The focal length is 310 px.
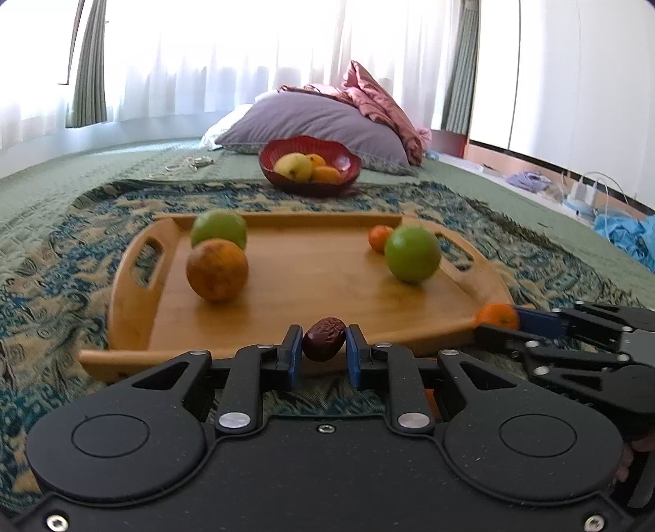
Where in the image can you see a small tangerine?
(380, 238)

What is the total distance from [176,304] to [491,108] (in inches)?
71.36

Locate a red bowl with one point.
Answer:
[309,164]

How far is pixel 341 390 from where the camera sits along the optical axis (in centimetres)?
18.6

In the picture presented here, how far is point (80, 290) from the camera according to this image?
0.750 feet

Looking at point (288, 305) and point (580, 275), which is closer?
point (288, 305)

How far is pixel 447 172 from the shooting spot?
111.5cm

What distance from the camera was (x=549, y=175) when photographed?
1.096m

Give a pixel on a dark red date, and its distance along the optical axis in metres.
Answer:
[324, 339], 0.138 metres

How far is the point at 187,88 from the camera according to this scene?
1.361m

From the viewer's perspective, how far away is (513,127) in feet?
4.113

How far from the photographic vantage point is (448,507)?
0.035 meters

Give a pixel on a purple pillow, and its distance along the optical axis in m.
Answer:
(319, 119), 0.978 m

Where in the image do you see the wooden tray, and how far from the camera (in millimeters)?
(311, 295), 273 millimeters

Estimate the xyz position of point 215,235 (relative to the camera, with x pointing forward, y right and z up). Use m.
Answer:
(0.266, -0.100, 0.021)

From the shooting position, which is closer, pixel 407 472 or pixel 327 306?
pixel 407 472

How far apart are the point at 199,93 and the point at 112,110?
0.541m

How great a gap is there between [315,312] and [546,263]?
1.328 ft

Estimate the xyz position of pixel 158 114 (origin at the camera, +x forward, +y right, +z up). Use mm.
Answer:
(1386, -936, 802)

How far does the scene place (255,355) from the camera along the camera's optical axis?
9.2 centimetres

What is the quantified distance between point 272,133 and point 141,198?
611mm

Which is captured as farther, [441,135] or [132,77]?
[441,135]
